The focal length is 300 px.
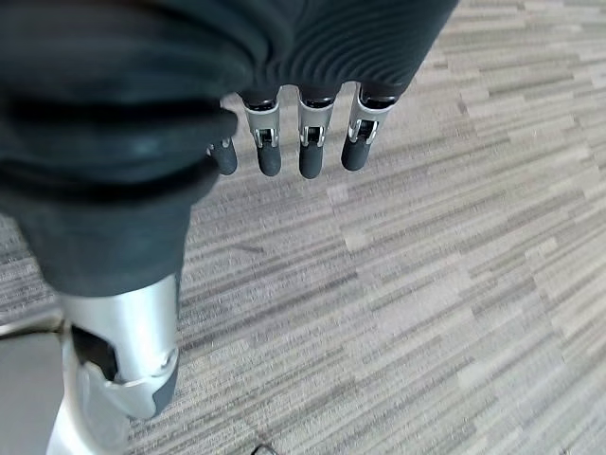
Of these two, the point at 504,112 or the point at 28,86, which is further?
the point at 504,112

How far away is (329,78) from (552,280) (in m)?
0.91

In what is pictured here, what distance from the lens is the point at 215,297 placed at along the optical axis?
0.47m

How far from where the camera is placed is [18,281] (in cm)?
38.7

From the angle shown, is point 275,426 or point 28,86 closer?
point 28,86

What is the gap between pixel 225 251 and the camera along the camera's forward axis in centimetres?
48.1

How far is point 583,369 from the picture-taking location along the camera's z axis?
27.34 inches

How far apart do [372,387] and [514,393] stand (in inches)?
13.56

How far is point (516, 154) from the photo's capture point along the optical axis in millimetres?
751

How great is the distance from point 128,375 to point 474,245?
74.0 cm

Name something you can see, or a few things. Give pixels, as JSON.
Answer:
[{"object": "floor", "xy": [455, 284]}]

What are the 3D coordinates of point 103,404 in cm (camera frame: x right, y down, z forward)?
(-9.3, 8.3, 15.1)

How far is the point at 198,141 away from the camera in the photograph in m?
0.06

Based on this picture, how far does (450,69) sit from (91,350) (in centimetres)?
89.9

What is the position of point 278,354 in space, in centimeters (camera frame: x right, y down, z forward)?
(-1.5, 18.6, 48.7)

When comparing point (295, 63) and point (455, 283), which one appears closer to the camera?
point (295, 63)

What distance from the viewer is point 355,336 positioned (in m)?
0.54

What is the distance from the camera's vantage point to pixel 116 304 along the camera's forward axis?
62 mm
